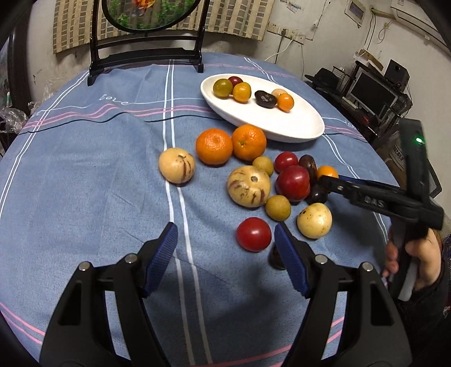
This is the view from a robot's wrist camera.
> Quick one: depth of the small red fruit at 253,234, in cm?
It's roughly 14 centimeters from the lens.
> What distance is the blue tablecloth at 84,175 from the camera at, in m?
I'd estimate 0.16 meters.
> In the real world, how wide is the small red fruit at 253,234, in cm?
That'd be about 3 centimeters.
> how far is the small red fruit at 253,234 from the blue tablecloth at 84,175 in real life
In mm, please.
About 202 millimeters apart.
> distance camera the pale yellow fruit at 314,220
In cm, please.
I'd say 15 centimeters.
